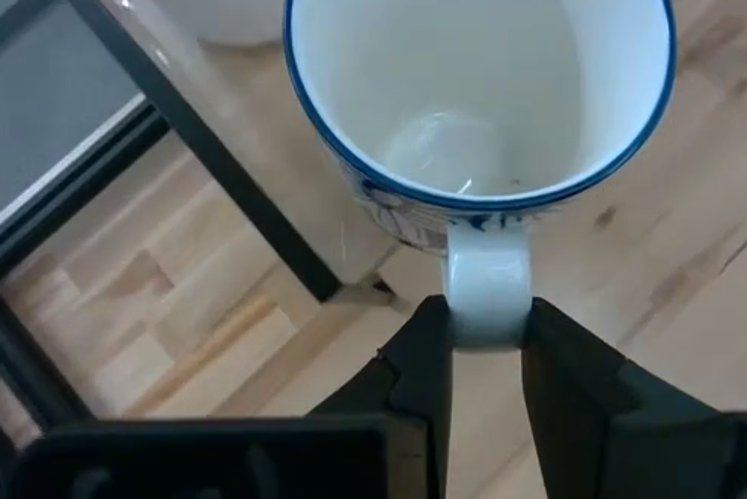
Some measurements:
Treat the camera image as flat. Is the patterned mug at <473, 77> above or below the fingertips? above
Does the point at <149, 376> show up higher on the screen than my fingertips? no
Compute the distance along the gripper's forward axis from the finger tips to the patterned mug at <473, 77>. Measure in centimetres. 5.9
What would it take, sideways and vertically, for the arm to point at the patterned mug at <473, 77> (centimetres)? left 0.0 and up 4.9
